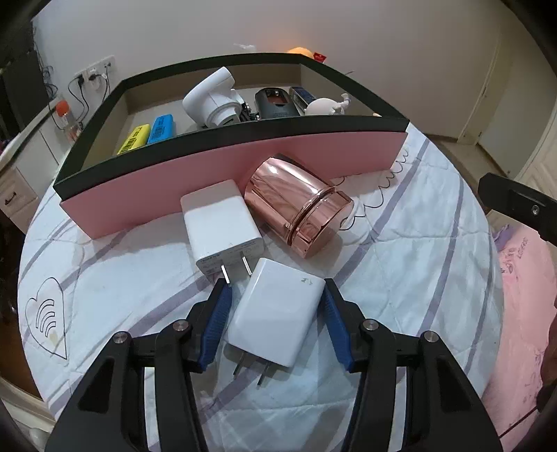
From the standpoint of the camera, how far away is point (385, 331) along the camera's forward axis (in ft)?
0.228

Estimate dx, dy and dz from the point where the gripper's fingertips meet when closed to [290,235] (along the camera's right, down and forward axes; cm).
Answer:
(0.9, -3.1, -1.9)

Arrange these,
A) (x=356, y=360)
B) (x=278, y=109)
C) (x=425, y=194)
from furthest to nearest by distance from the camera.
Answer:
(x=278, y=109)
(x=425, y=194)
(x=356, y=360)

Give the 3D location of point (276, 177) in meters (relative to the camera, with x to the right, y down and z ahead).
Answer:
(0.001, -0.028, 0.114)

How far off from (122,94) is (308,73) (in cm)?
27.4

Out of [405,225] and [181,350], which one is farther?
[405,225]

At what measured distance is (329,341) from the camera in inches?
4.00

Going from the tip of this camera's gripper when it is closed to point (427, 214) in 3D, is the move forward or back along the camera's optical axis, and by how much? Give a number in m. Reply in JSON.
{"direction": "forward", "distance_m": 0.026}

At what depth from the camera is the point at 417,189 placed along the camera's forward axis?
17.4 centimetres

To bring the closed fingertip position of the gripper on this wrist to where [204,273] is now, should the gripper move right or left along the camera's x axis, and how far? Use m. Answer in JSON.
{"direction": "left", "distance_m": 0.040}

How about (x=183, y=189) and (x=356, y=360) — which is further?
(x=183, y=189)

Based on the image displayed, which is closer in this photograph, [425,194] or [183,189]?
[183,189]

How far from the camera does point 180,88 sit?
0.242m

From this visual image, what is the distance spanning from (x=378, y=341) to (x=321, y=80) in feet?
0.988

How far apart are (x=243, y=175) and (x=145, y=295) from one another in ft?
0.325

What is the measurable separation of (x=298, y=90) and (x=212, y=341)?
286 millimetres

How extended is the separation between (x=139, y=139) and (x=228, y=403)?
22.4 cm

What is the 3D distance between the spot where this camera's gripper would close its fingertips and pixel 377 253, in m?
0.073

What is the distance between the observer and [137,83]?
0.681 feet

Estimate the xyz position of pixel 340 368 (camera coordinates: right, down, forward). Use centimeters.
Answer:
(3.6, 7.4, 9.3)

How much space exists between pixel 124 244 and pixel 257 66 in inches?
11.86

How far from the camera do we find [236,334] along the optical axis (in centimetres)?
9.1

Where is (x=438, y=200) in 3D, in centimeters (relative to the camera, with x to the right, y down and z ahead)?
(16.7, -2.9, 16.9)

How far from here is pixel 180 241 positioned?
13.0cm

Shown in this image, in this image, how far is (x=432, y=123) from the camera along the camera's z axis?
1.569m

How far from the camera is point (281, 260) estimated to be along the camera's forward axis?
0.422 feet

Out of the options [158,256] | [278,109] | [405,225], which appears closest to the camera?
[158,256]
